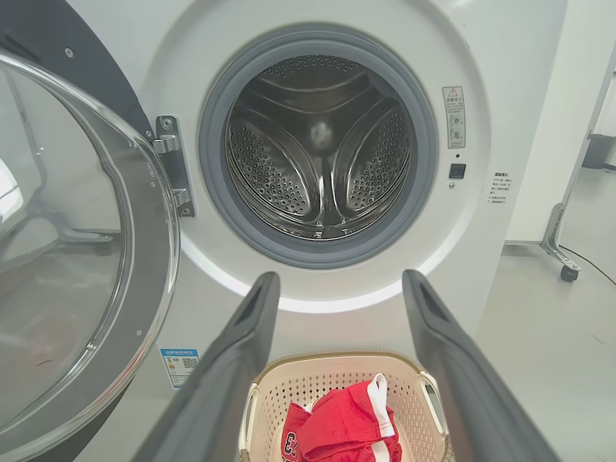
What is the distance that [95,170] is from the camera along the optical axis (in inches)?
11.62

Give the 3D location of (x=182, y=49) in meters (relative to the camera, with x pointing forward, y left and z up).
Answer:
(0.389, 0.147, 0.215)

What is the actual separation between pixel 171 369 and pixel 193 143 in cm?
41.9

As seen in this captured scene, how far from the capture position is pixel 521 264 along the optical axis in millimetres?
1149

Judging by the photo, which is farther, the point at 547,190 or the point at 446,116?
the point at 547,190

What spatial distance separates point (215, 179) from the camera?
455mm

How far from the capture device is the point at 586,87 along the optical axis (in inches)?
36.05

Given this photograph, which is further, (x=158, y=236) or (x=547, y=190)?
(x=547, y=190)

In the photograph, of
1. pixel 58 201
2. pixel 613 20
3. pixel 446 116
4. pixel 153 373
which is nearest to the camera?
pixel 58 201

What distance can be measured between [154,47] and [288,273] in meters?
0.346

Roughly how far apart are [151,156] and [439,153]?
0.351m

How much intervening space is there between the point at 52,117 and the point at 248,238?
28.0 centimetres

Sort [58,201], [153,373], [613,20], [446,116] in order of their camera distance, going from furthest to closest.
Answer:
1. [613,20]
2. [153,373]
3. [446,116]
4. [58,201]

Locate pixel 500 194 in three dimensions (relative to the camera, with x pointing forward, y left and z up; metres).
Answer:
(0.432, -0.276, 0.052)

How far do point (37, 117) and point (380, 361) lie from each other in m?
0.547

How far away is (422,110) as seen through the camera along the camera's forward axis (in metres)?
0.404

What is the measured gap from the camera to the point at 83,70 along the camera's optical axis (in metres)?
0.297

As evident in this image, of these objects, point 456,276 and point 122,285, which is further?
point 456,276

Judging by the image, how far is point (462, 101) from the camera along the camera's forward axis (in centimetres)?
39.9

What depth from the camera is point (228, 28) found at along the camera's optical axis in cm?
37.9

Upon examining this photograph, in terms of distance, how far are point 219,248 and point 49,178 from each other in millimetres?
253

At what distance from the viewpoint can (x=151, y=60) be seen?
0.390 meters

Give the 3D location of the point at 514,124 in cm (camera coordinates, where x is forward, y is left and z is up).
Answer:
(39.5, -27.0, 14.0)
